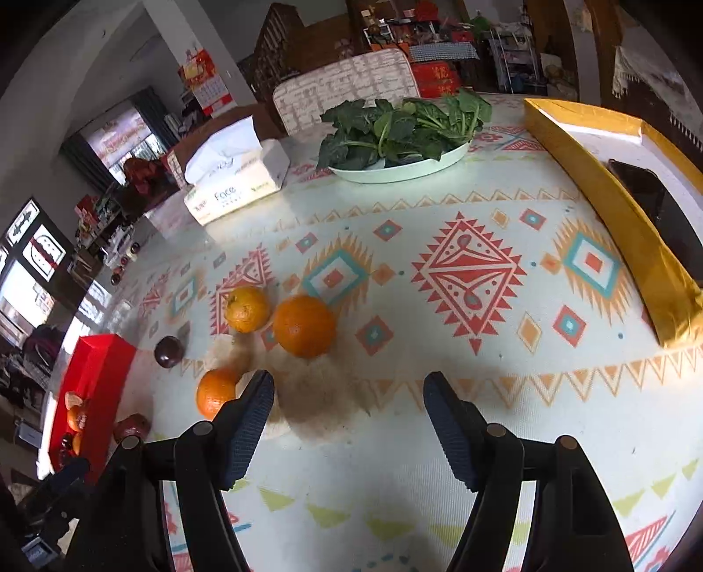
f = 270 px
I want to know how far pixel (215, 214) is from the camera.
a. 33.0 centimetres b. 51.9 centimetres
a
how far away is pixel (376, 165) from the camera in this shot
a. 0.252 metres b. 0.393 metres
a
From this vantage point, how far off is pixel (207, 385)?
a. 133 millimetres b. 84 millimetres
a
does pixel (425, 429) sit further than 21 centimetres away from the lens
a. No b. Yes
a
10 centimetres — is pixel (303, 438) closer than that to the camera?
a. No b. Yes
a
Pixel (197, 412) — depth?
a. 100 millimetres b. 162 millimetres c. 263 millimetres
b
